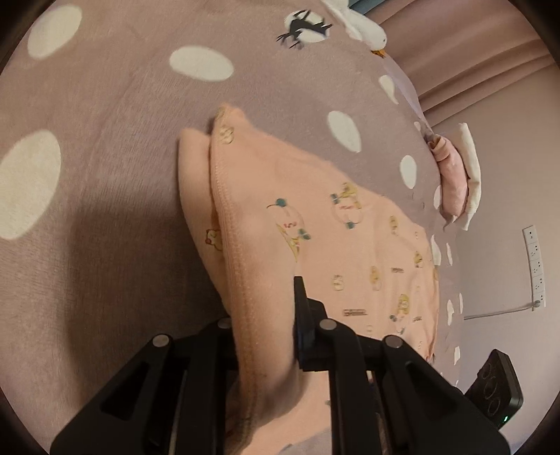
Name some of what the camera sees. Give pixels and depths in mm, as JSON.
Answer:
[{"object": "mauve blanket", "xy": [104, 174], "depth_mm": 88}]

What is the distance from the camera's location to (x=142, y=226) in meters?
0.097

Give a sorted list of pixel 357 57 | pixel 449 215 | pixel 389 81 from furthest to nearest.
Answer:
pixel 449 215 > pixel 389 81 > pixel 357 57

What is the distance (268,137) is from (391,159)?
0.276 m

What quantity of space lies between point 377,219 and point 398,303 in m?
0.096

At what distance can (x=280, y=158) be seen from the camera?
0.151m

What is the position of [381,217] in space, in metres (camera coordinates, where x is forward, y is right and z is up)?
(0.225, 0.114, 0.013)

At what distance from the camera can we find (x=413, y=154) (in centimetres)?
36.7

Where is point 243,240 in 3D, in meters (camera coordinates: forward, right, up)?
(0.089, -0.016, -0.005)

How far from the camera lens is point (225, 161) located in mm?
115

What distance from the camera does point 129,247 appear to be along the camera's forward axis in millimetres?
89

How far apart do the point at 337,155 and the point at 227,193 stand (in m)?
0.173

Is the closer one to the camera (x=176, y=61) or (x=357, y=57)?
(x=176, y=61)

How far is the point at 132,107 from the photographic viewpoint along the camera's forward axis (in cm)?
10.5

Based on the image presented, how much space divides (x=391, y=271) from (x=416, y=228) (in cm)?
12.4

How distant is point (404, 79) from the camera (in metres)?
0.681

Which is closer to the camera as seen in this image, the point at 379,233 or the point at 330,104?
the point at 379,233

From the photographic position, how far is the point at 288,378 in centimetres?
6.6
